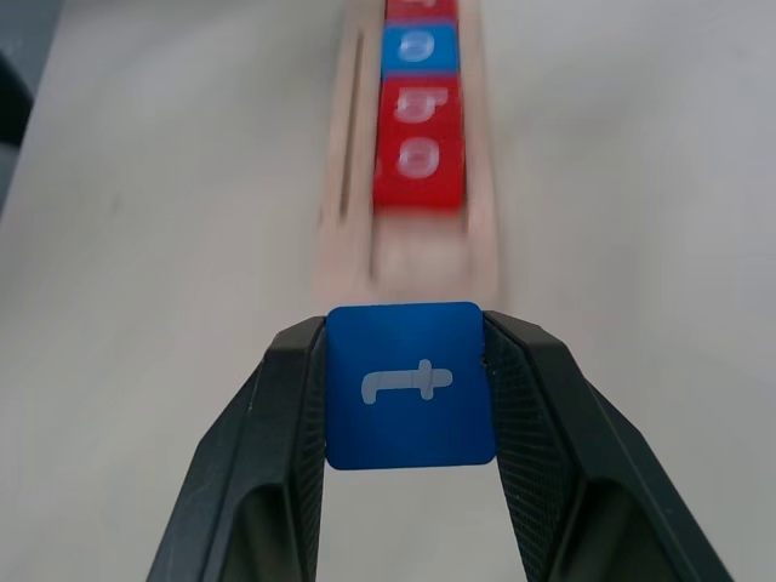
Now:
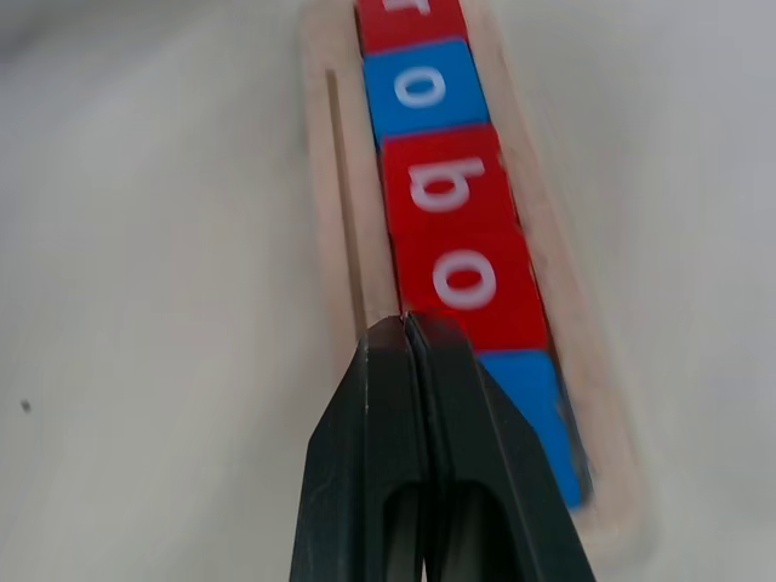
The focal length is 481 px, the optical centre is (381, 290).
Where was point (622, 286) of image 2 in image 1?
[526, 191]
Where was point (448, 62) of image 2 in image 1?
[440, 36]
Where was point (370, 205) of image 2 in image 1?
[368, 115]
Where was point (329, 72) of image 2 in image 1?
[360, 33]
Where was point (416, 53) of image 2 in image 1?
[420, 28]
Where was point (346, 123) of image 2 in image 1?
[363, 65]
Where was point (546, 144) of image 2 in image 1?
[498, 102]
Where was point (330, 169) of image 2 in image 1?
[346, 91]
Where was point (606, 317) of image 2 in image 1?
[510, 207]
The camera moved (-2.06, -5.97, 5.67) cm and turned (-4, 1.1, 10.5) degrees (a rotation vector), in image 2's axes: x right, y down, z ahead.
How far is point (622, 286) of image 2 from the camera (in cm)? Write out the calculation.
In image 1: (526, 191)
Lens distortion: small
Without the rotation = (526, 191) rotated by (4, -1.1, -10.5) degrees = (495, 132)
Parallax in y = 132 − 286 = -154 px
Pixels from centre = 132 − 290 = -158 px
Depth = (focal length × move down − pixels from centre × move ahead) / parallax = (481 × (-5.97) − (-158) × 5.67) / (-154) = (-2871.57 − (-895.86)) / (-154) = -1975.71 / (-154) = 12.8 cm
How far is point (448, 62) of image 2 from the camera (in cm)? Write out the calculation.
In image 1: (440, 36)
Lens distortion: small
Without the rotation = (440, 36) rotated by (4, -1.1, -10.5) degrees = (381, -14)
Parallax in y = -14 − 62 = -76 px
Pixels from centre = -14 − 290 = -304 px
Depth = (focal length × move down − pixels from centre × move ahead) / parallax = (481 × (-5.97) − (-304) × 5.67) / (-76) = (-2871.57 − (-1723.68)) / (-76) = -1147.89 / (-76) = 15.1 cm
